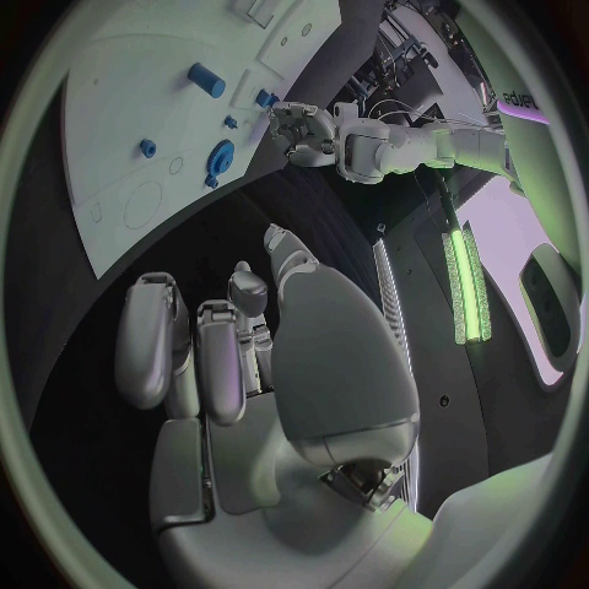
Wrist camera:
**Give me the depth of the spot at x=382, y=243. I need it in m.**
2.785 metres.

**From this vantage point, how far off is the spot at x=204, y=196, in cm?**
31.2 centimetres.

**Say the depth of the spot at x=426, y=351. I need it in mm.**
1163 millimetres.

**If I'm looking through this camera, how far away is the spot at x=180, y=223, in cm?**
29.1 centimetres.

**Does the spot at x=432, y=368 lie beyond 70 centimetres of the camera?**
Yep.

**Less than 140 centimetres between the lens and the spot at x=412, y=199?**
Nope.

